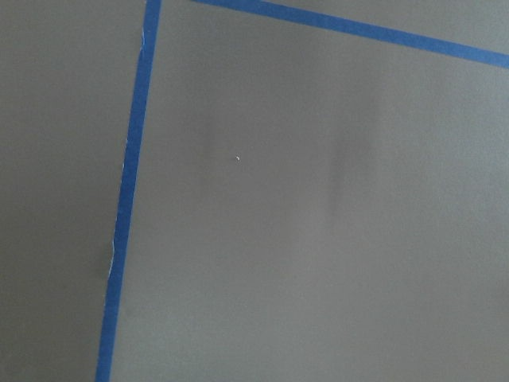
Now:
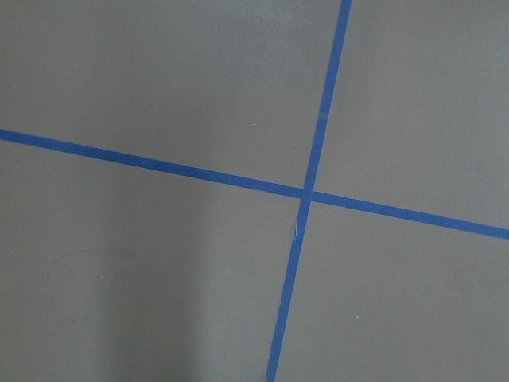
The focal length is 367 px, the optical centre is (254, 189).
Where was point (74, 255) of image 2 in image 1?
out of view
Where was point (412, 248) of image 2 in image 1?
[308, 65]
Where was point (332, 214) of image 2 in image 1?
[196, 17]
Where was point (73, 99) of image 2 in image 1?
out of view
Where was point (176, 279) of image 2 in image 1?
out of view
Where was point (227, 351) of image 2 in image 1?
[57, 214]
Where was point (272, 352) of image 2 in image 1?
[122, 212]
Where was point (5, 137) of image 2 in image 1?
out of view
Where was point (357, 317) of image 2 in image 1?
[239, 160]
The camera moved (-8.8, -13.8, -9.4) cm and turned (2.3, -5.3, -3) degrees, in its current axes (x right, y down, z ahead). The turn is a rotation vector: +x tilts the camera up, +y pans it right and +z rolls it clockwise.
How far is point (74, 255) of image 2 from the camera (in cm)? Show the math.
In image 1: out of view, so can't triangulate
Depth ≈ 35.1 cm
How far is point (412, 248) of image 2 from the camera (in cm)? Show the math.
In image 1: (308, 65)
Lens distortion: small
With the camera's turn undone = (308, 65) rotated by (-2.3, 5.3, 3) degrees = (348, 83)
Disparity in y = 83 - 248 = -165 px
Pixels from centre = 83 - 189 = -106 px
Depth = (focal length · move down - pixels from centre · move ahead) / disparity = (367 · (-13.8) - (-106) · (-9.4)) / (-165) = (-5064.6 - 996.4) / (-165) = -6061 / (-165) = 36.7 cm
